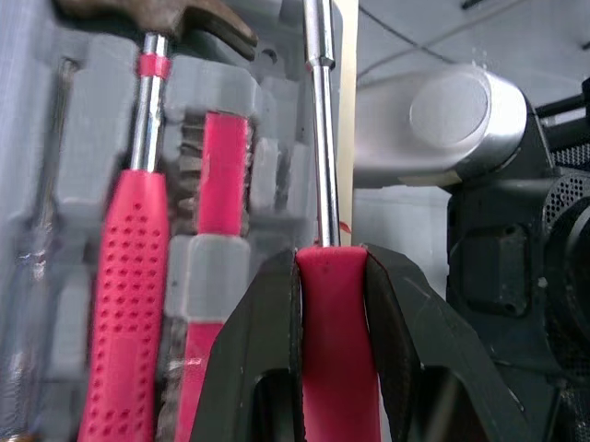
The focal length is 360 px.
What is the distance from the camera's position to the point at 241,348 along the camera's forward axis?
0.202ft

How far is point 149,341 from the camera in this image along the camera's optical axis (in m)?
0.119

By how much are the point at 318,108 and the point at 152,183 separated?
62 mm

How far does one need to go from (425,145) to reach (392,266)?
0.216 m

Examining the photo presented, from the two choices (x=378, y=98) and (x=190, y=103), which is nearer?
(x=190, y=103)

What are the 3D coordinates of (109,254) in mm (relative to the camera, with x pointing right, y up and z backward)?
(-62, -10, -116)

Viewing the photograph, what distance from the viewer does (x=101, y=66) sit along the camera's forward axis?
0.123m

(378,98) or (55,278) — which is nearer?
(55,278)

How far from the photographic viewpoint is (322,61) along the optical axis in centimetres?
10.6

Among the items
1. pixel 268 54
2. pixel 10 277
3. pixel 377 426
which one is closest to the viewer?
pixel 377 426

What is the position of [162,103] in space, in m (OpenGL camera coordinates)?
(-0.050, 0.044, -0.129)

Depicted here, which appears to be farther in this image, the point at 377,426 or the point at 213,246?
the point at 213,246

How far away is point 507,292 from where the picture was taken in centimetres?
22.6

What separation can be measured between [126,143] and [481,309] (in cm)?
23.6

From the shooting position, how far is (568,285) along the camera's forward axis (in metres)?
0.202

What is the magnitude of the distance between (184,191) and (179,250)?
22 mm

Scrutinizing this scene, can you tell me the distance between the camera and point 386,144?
0.288 m

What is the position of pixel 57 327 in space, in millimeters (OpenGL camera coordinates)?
(-81, -34, -118)

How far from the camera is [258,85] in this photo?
139 millimetres

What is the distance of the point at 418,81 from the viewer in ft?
0.902

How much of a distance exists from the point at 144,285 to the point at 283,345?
0.075 meters

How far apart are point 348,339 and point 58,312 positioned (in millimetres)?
98

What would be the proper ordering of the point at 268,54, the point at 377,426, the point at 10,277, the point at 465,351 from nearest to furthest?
the point at 465,351
the point at 377,426
the point at 10,277
the point at 268,54
